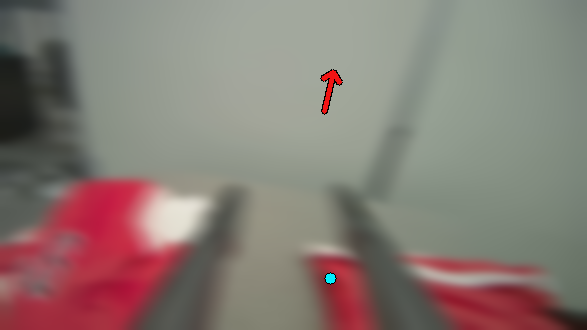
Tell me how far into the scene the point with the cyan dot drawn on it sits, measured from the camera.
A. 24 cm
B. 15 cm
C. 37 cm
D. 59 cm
A
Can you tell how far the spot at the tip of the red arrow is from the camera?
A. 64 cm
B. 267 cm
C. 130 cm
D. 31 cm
A
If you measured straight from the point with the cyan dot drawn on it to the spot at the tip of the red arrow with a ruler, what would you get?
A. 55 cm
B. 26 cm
A
